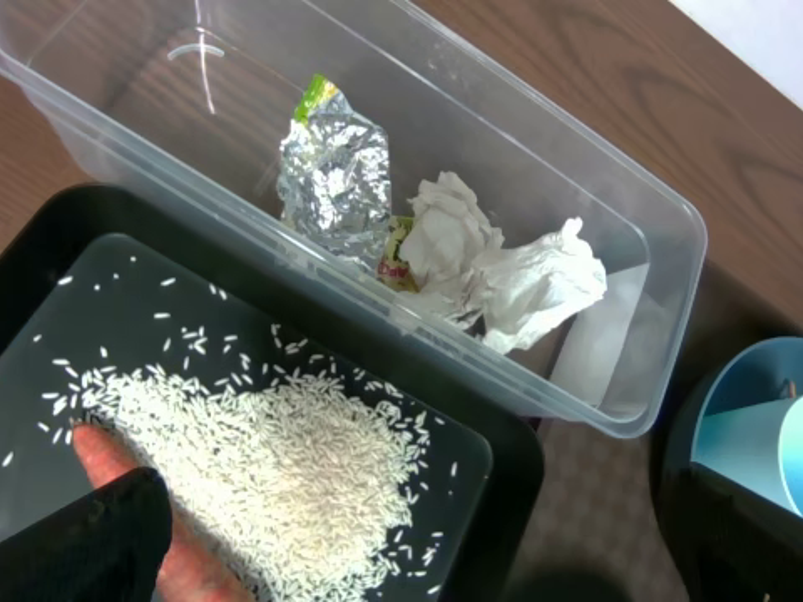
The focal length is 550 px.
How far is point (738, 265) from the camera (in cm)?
41.9
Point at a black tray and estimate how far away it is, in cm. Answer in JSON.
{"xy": [15, 308], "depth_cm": 24.5}
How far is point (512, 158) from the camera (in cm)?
30.0
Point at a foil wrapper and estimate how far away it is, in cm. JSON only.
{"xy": [335, 144], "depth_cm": 28.5}
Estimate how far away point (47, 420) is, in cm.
24.7
